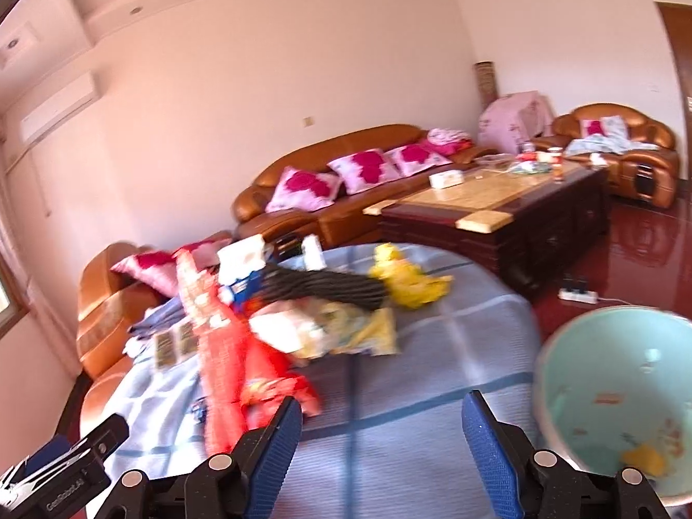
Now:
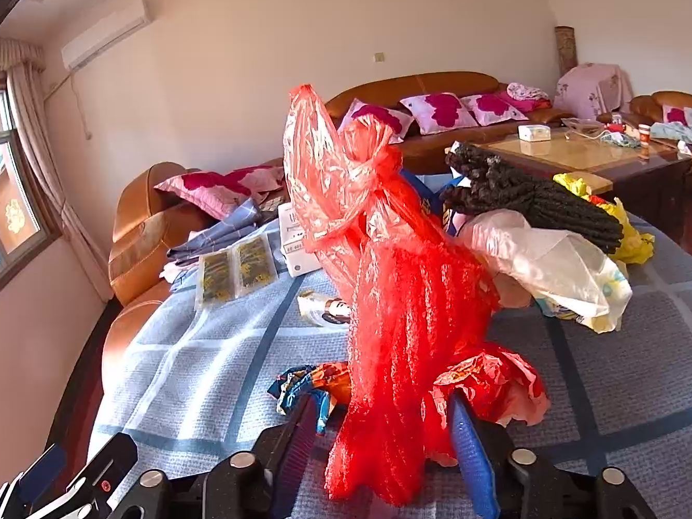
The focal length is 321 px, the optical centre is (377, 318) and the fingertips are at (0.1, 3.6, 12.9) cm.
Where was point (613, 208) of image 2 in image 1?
[403, 267]
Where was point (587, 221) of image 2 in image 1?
[348, 290]
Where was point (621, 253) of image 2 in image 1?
[406, 299]
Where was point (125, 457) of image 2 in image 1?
[118, 430]
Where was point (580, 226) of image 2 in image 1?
[348, 294]
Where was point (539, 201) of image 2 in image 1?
[311, 287]
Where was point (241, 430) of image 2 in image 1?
[179, 438]
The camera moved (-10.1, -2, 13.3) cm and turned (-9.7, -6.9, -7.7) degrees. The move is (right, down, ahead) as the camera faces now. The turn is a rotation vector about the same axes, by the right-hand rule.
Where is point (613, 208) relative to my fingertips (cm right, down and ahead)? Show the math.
In image 1: (403, 267)
Lens distortion: too large to triangulate
Depth by eye ≈ 18.0 cm
Right of the camera ≈ 17.6 cm
Down from the camera ≈ -8.2 cm
From the fingertips = (right, down, depth) - fingertips = (17.6, -8.2, 18.0) - (0.1, 3.6, 12.9) = (17.5, -11.8, 5.1) cm
Between the fingers? no
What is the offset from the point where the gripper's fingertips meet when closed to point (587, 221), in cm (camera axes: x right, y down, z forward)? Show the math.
In image 1: (348, 290)
Lens distortion: too large to triangulate
Depth by eye ≈ 14.6 cm
Right of the camera ≈ 11.8 cm
Down from the camera ≈ -5.4 cm
From the fingertips = (right, down, depth) - fingertips = (11.8, -5.4, 14.6) - (0.1, 3.6, 12.9) = (11.7, -9.0, 1.7) cm
Between the fingers? no
